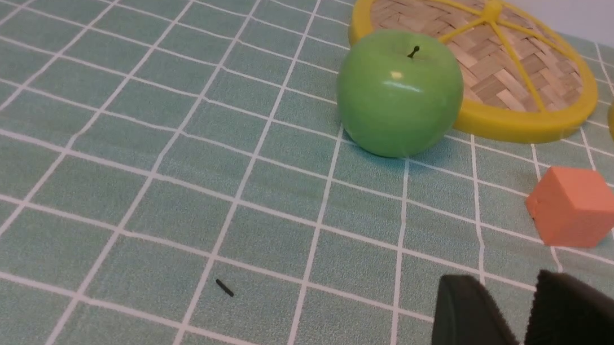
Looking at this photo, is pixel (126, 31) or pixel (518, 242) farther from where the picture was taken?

Pixel (126, 31)

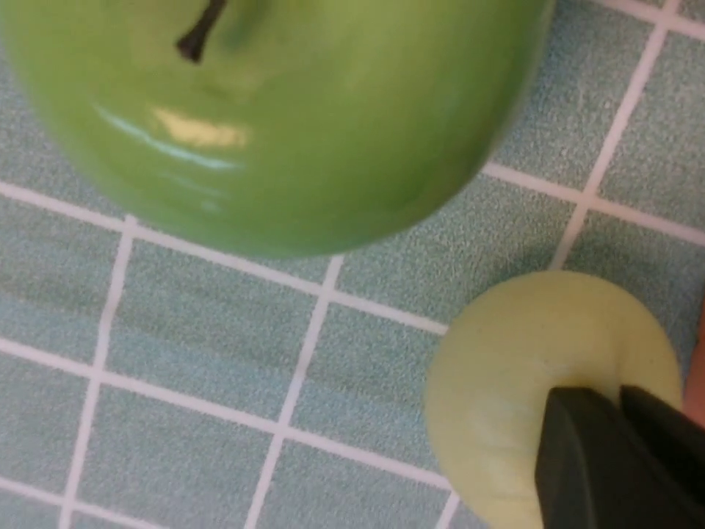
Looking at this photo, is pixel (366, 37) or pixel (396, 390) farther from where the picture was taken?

Pixel (396, 390)

